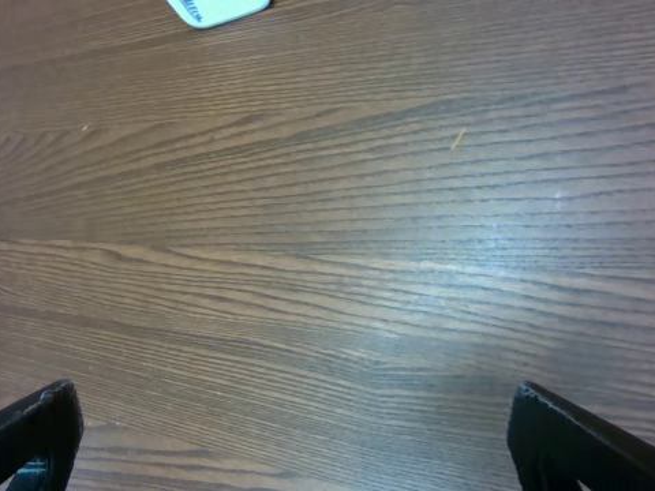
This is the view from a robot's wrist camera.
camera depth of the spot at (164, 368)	14.7 inches
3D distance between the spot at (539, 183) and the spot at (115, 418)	15.5 inches
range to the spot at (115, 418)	15.1 inches
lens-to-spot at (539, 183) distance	11.8 inches
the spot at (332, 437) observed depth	12.6 inches
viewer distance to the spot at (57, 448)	3.2 inches
